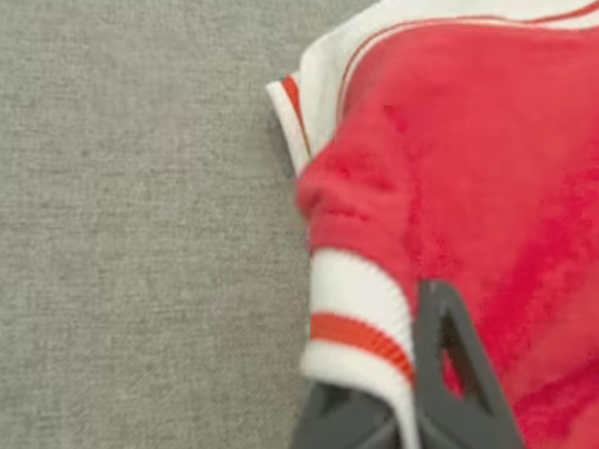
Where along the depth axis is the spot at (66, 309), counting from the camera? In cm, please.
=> Roughly 16.2 centimetres
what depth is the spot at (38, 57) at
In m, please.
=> Roughly 0.219 metres
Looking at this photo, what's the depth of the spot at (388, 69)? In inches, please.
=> Roughly 5.2 inches
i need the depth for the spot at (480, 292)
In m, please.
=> Roughly 0.118 metres
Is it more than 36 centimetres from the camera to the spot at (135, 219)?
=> No
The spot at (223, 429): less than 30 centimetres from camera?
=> Yes
